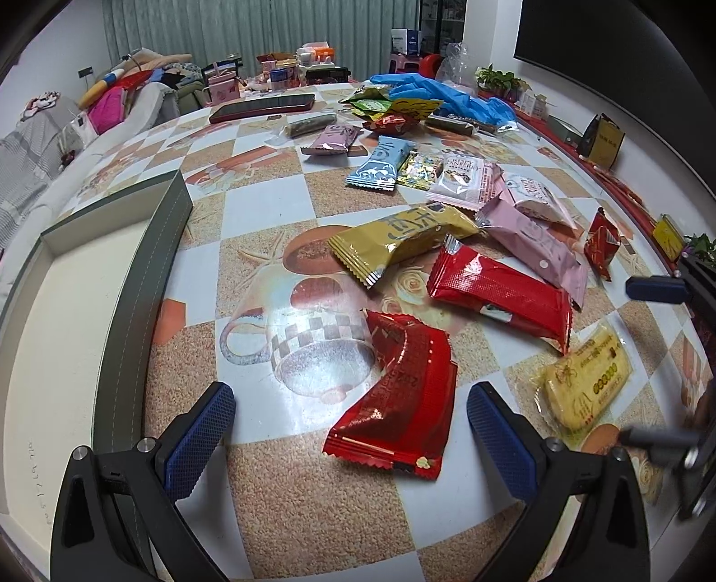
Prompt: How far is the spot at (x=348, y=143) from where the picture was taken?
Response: roughly 22.7 centimeters

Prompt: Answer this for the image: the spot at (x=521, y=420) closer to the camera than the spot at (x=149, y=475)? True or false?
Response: false

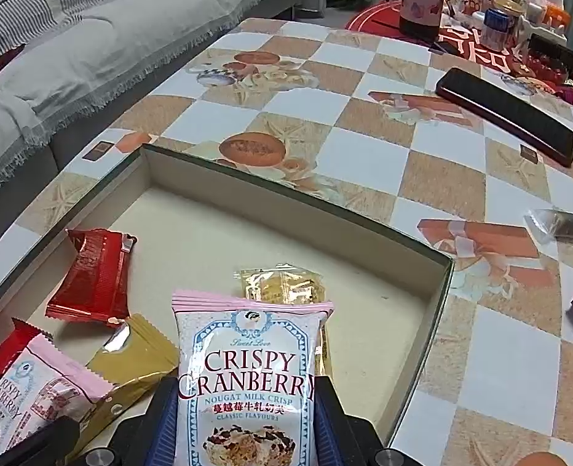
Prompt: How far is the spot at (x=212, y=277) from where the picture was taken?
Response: roughly 20.7 centimeters

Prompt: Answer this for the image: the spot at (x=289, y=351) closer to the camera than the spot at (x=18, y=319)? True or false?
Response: true

